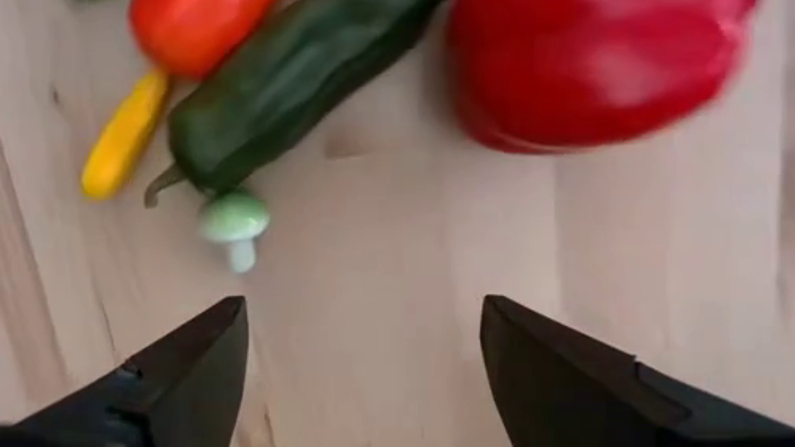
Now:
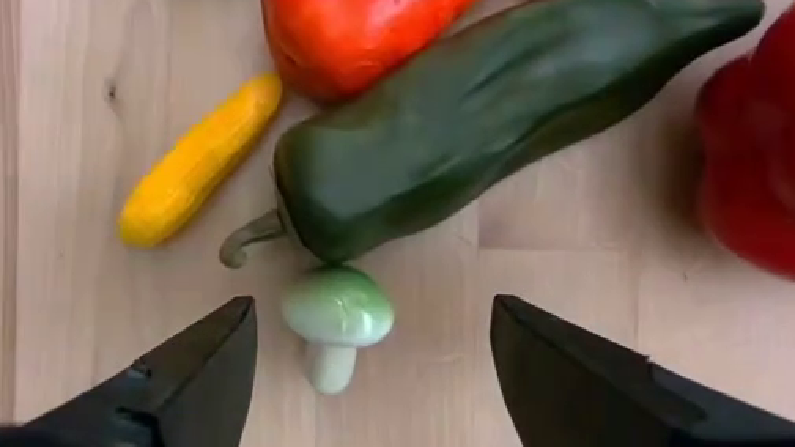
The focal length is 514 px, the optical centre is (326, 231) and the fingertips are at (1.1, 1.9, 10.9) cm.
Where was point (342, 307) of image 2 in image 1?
[235, 218]
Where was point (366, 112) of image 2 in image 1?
[211, 95]
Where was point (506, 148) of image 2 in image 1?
[311, 98]
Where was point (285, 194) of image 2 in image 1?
[175, 155]
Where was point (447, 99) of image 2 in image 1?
[264, 75]
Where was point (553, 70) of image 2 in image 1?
[333, 39]
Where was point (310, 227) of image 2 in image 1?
[194, 175]
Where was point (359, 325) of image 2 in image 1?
[249, 226]
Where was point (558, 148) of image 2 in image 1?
[359, 85]
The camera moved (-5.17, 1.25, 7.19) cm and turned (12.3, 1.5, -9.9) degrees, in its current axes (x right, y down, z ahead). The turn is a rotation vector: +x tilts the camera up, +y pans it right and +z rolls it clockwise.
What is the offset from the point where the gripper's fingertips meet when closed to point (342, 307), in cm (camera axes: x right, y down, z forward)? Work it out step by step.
Same point in image 1: (235, 218)
Lens distortion: small
Without the rotation = (235, 218) rotated by (-12.3, -1.5, 9.9) degrees = (214, 312)
Shift in x = 214 - 342 = -128 px
Pixels from centre = 214 - 326 = -112 px
Depth = (focal length * move right - pixels from centre * move ahead) / shift = (514 * (-5.17) - (-112) * 7.19) / (-128) = (-2657.38 - (-805.28)) / (-128) = -1852.1 / (-128) = 14.5 cm
Right of the camera = (x - centre x) * depth / focal length = (342 - 326) * 14.5 / 514 = 0.5 cm
Down from the camera = (y - centre y) * depth / focal length = (307 - 231) * 14.5 / 514 = 2.1 cm
From the fingertips = (right, down, depth) - fingertips = (0.5, 2.1, 14.5) - (1.1, 1.9, 10.9) = (-0.6, 0.2, 3.6) cm
Between the fingers? no
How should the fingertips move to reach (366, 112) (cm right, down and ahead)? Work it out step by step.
Same point in image 1: (211, 95)
Lens distortion: small
Without the rotation = (211, 95) rotated by (-12.3, -1.5, 9.9) degrees = (216, 189)
Shift in x = 216 - 366 = -150 px
Pixels from centre = 216 - 326 = -110 px
Depth = (focal length * move right - pixels from centre * move ahead) / shift = (514 * (-5.17) - (-110) * 7.19) / (-150) = (-2657.38 - (-790.9)) / (-150) = -1866.48 / (-150) = 12.4 cm
Right of the camera = (x - centre x) * depth / focal length = (366 - 326) * 12.4 / 514 = 1.0 cm
Down from the camera = (y - centre y) * depth / focal length = (112 - 231) * 12.4 / 514 = -2.9 cm
From the fingertips = (right, down, depth) - fingertips = (1.0, -2.9, 12.4) - (1.1, 1.9, 10.9) = (-0.1, -4.8, 1.5) cm
Between the fingers? no
